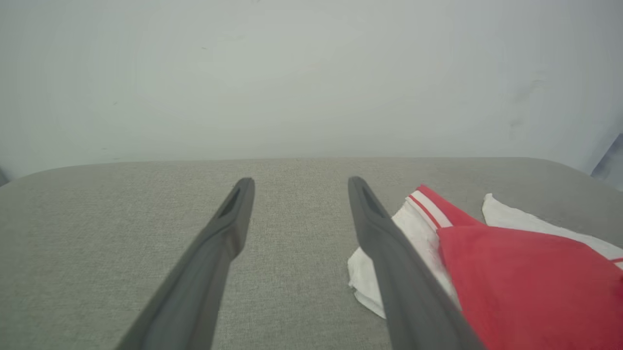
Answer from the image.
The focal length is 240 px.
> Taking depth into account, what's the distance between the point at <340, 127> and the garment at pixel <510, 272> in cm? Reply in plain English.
The vector from the point at <340, 127> to the garment at pixel <510, 272> has a length of 46.5 cm.
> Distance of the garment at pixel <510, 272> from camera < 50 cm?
yes
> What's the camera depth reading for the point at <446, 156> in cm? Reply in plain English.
The distance from the camera to the point at <446, 156> is 70.5 cm.
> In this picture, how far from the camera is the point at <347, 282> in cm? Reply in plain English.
The image puts the point at <347, 282> at a depth of 21.2 cm.
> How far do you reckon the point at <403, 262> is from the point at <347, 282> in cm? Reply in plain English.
The distance separating the point at <403, 262> and the point at <347, 282> is roughly 16.6 cm.
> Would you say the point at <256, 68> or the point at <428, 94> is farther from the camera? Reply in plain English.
Of the pair the point at <256, 68> and the point at <428, 94>, the one farther out is the point at <428, 94>.
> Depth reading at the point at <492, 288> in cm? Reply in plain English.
Along the camera's viewing axis, the point at <492, 288> is 19.1 cm out.
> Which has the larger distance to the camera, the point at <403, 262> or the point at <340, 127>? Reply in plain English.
In this photo, of the point at <403, 262> and the point at <340, 127>, the more distant one is the point at <340, 127>.
